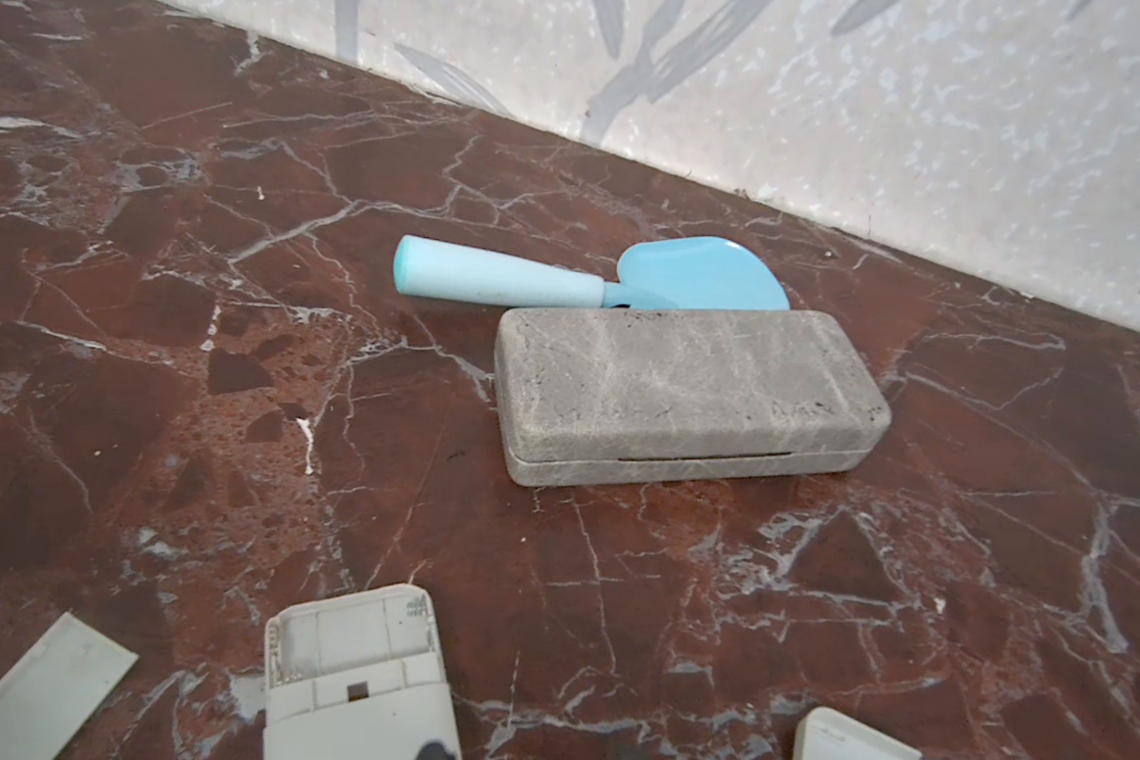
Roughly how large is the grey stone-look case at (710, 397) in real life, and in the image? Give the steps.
Real span ~ 16.3 cm
Endpoints: (497, 397), (881, 397)
Span in pixels = 881 - 497 = 384 px
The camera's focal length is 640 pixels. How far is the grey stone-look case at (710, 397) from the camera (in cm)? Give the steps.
Distance = focal length * real span / span in pixels = 640 * 16.3 / 384 = 27.2 cm
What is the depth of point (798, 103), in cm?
41.6
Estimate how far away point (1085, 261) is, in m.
0.416
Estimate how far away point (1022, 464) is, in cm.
30.6
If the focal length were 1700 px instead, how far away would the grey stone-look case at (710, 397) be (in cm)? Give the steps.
Distance = focal length * real span / span in pixels = 1700 * 16.3 / 384 = 72.2 cm
